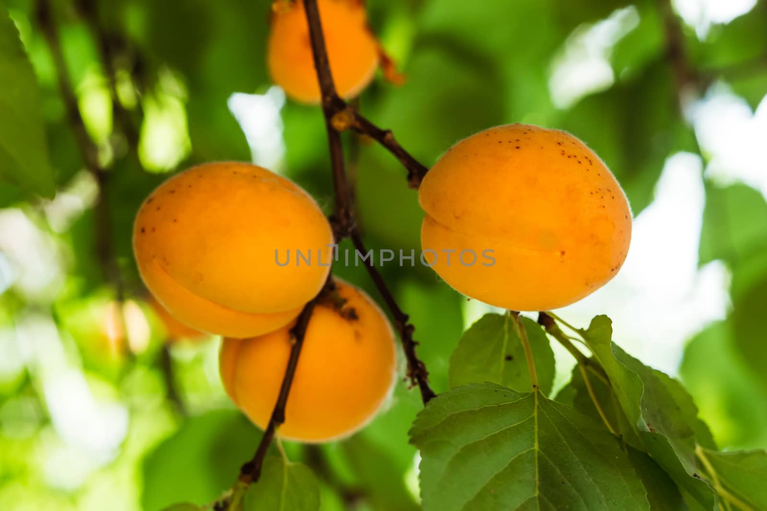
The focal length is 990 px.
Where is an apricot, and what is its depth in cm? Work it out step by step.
Pixel: (525, 218)
Edge pixels: (419, 199), (631, 237)
Span in the image = √((631 - 419)² + (237 - 199)²) = 215 px
Actual span ≈ 4.6 cm
Distance from the camera = focal length · actual span / span in the image = 990 · 4.6 / 215 = 21.2 cm
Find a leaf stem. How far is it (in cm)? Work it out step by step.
Pixel: (526, 348)
Edge pixels: (514, 310), (537, 391)
Span in the image = √((537 - 514)² + (391 - 310)²) = 84 px
Actual span ≈ 2.0 cm
Distance from the camera = focal length · actual span / span in the image = 990 · 2.0 / 84 = 23.6 cm
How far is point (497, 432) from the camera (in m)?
0.213
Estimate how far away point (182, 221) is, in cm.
22.2
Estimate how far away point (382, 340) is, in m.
0.258
